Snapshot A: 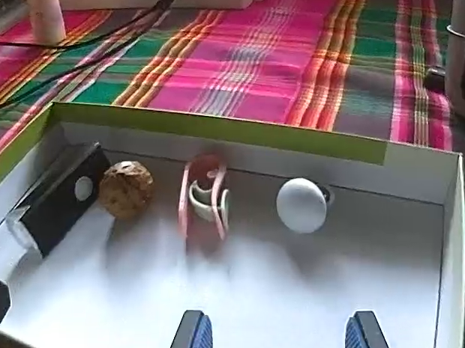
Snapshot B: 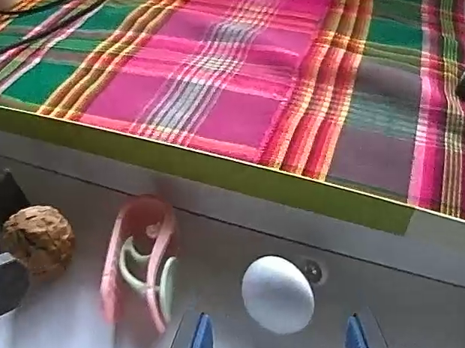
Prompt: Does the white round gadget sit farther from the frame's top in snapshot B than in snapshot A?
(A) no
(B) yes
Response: (B)

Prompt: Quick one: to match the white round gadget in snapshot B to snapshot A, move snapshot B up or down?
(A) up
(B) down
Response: (A)

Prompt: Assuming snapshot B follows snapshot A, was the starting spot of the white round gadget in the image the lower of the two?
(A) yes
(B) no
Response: (B)

